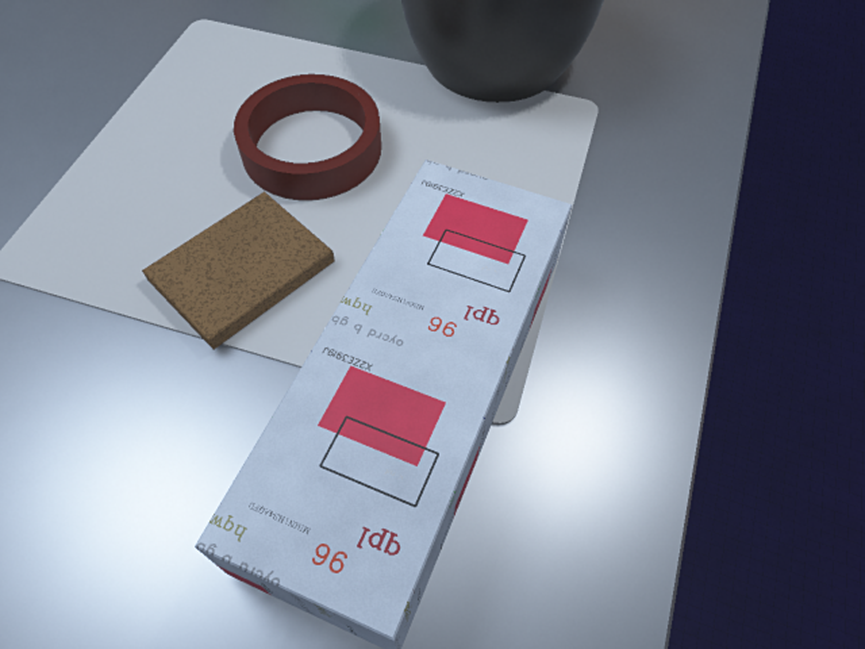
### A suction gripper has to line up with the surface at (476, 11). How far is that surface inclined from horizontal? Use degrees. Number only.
88

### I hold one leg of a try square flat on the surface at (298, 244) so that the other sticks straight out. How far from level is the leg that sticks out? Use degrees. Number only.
90

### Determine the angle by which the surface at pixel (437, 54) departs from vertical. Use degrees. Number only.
14

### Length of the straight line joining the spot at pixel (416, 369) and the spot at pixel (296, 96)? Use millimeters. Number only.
252

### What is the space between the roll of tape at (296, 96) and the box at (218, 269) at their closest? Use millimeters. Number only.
8

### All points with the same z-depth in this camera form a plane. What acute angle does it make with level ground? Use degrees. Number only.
32

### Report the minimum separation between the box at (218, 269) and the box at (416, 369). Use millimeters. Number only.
37

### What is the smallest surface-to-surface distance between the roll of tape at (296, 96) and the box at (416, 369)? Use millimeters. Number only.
53

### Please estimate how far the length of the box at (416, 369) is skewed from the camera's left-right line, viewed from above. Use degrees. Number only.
67

